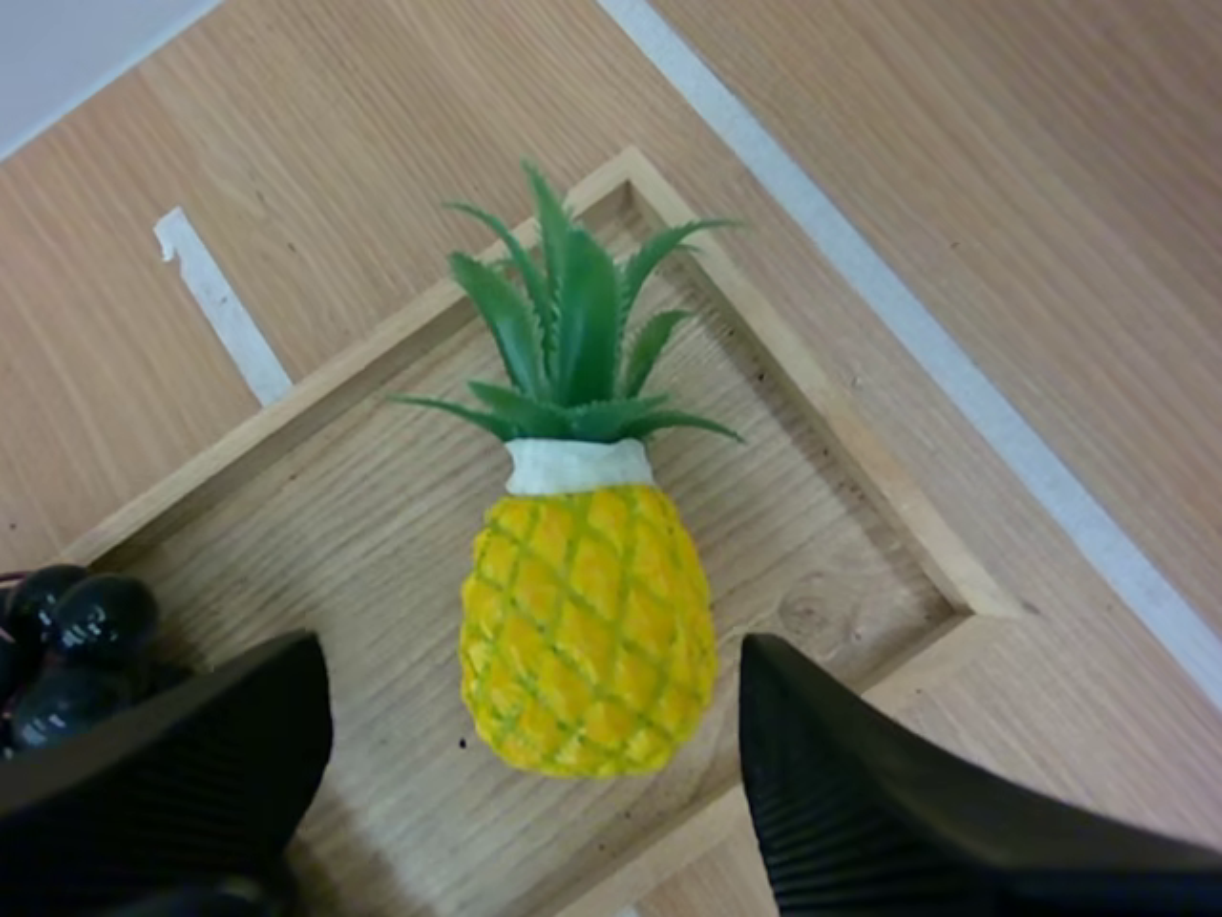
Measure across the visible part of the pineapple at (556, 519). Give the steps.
Real size: about 11.0 cm
Opposite edges: (534, 770), (582, 227)
Apparent size = sqrt((582 - 534)^2 + (770 - 227)^2) = 545 px
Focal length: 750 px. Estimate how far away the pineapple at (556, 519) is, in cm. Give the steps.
Depth = focal length * real size / apparent size = 750 * 11.0 / 545 = 15.1 cm
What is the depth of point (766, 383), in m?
0.21
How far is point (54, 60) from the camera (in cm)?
24.6
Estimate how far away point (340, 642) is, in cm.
21.0
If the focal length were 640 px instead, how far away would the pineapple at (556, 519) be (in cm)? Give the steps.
Depth = focal length * real size / apparent size = 640 * 11.0 / 545 = 12.9 cm
